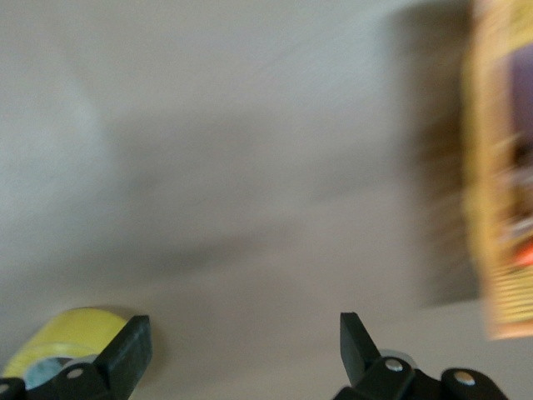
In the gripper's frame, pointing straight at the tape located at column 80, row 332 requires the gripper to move down.
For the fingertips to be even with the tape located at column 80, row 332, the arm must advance 11 cm.
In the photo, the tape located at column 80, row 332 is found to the left of the gripper.
